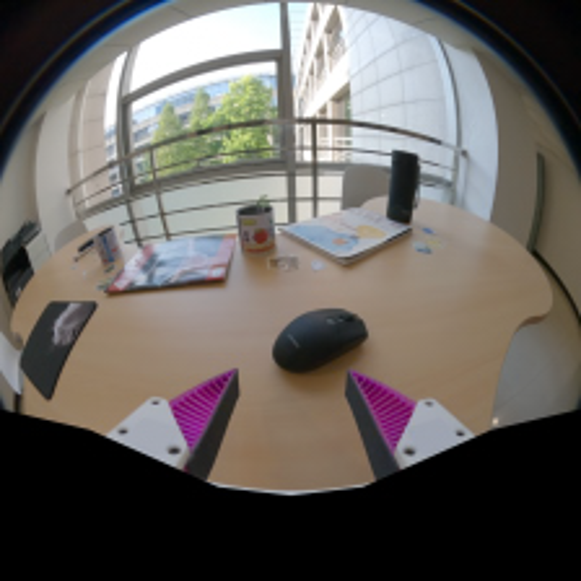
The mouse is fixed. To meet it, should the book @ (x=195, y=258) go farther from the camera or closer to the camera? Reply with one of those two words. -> Closer.
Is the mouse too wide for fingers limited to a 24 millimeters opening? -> Yes.
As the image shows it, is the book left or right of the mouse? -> Left.
